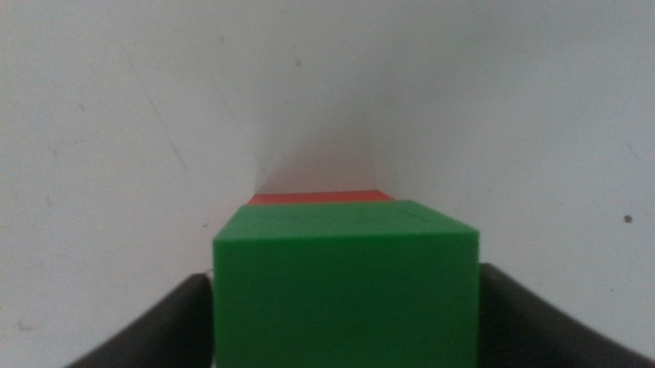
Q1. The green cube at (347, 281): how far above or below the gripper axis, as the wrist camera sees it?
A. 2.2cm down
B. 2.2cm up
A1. B

